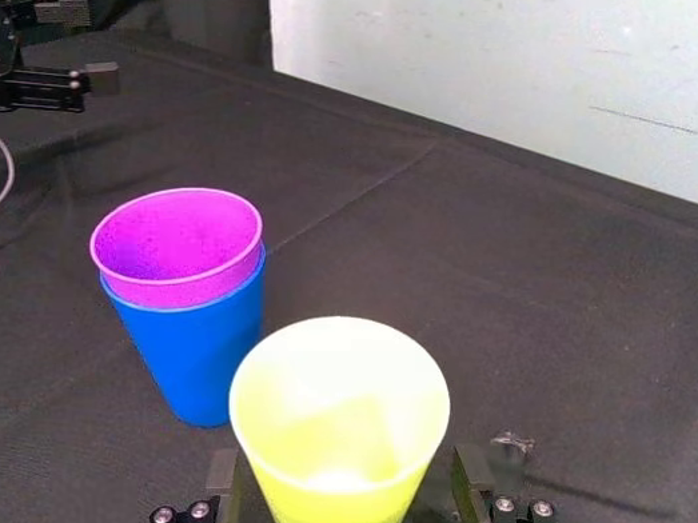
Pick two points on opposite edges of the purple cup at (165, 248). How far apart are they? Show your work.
Actual span: about 6.2 cm
Edge pixels: (90, 248), (260, 248)
Span in pixels = 260 - 90 = 170 px
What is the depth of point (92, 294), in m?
0.317
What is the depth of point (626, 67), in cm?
59.6
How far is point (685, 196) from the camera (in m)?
0.618
